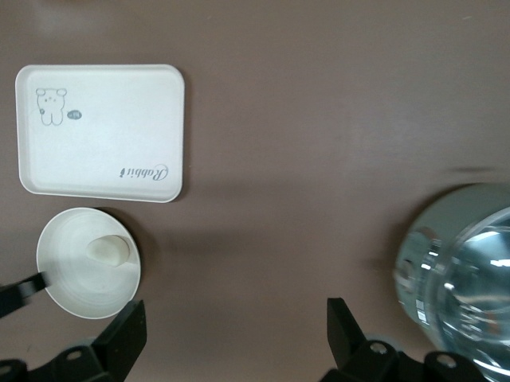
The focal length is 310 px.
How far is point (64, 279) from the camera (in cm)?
55.4
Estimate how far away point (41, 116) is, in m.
0.535
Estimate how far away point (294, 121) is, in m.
0.470
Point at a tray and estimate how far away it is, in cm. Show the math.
Pixel: (100, 126)
Edges: (100, 65), (100, 197)
Size in pixels = 197 - 65 = 132 px
Actual size ≈ 22.2 cm
Depth = focal length * actual size / size in pixels = 310 * 22.2 / 132 = 52.1 cm
